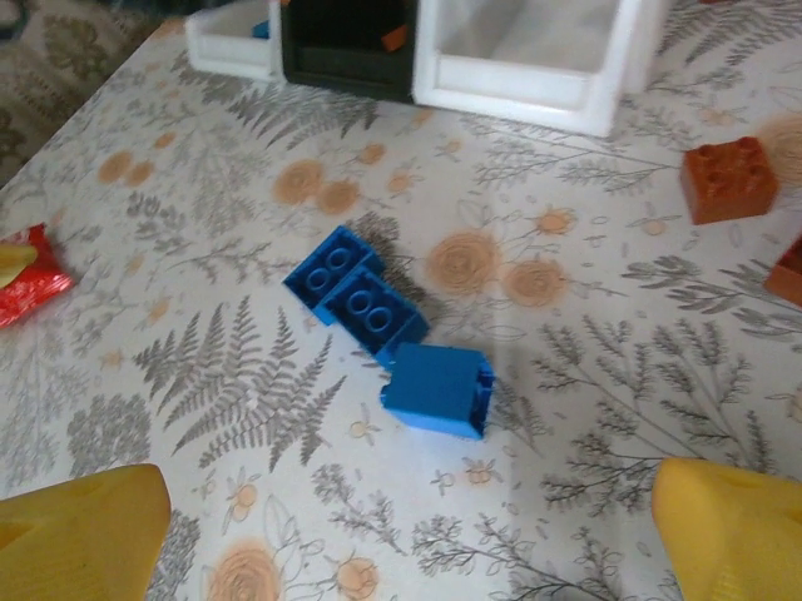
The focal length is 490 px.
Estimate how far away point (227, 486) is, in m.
0.254
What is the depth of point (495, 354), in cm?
23.9
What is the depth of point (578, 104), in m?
0.248
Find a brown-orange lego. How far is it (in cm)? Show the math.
Location: (728, 178)
Edges: (722, 144), (736, 217)
Size in the image = √((736 - 722)² + (217 - 144)²) = 74 px
Actual size ≈ 3.5 cm
Depth = focal length × actual size / size in the image = 490 × 3.5 / 74 = 23.2 cm
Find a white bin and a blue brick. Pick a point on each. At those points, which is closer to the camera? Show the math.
White bin: at (569, 59), depth ≈ 31.2 cm
Blue brick: at (439, 391), depth ≈ 20.5 cm
Comparison: 20.5 < 31.2
Answer: blue brick
